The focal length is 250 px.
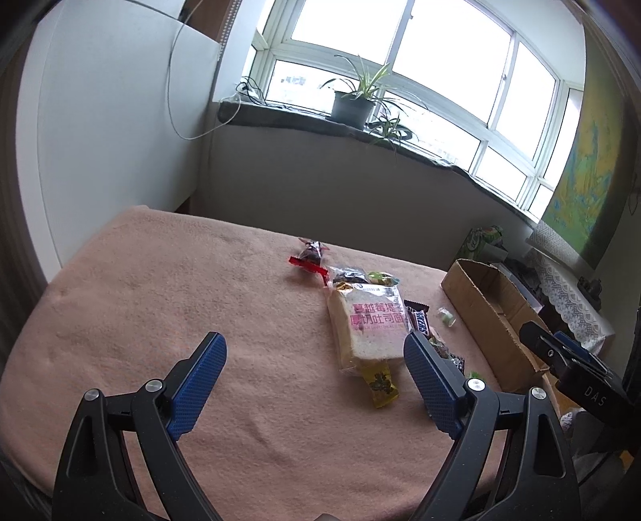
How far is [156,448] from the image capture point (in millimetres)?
41

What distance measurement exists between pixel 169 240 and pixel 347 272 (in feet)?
0.885

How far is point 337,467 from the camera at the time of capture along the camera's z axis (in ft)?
0.505

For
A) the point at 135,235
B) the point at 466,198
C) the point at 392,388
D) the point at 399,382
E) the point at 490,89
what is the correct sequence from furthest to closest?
the point at 490,89 > the point at 466,198 > the point at 135,235 > the point at 399,382 > the point at 392,388

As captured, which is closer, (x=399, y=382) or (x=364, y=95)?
(x=399, y=382)

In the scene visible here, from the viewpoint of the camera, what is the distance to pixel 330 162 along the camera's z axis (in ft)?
2.458

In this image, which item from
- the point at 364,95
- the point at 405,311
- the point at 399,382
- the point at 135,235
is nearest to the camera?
the point at 399,382

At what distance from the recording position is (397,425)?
7.74 inches

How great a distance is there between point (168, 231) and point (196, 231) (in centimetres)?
5.0

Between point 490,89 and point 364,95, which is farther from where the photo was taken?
point 490,89

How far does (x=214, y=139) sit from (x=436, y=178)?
2.563 feet

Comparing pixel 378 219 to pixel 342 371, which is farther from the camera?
pixel 378 219

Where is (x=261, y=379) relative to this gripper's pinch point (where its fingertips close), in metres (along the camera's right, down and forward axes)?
(-0.050, 0.069, 0.077)

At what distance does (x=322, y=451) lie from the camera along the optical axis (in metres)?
0.164

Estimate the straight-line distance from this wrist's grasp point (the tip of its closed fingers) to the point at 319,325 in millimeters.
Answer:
157

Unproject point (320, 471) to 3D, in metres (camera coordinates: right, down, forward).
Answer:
(0.004, 0.164, 0.149)

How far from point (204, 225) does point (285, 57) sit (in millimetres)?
1335

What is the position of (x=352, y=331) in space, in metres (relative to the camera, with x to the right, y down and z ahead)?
(0.038, 0.066, 0.246)

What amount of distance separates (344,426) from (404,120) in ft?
5.495

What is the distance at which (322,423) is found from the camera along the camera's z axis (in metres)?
0.186

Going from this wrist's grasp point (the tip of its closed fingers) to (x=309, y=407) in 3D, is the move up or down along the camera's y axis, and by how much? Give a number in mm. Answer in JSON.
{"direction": "down", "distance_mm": 91}

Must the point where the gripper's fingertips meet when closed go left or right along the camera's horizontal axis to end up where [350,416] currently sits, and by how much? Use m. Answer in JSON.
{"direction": "right", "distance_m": 0.033}

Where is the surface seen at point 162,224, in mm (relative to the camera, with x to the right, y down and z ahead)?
(-256, -71, 351)

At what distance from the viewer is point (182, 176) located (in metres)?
0.618

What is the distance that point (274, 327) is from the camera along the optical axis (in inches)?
10.41

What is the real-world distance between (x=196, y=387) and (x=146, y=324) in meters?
0.187

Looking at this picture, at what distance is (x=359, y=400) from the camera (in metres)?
0.214
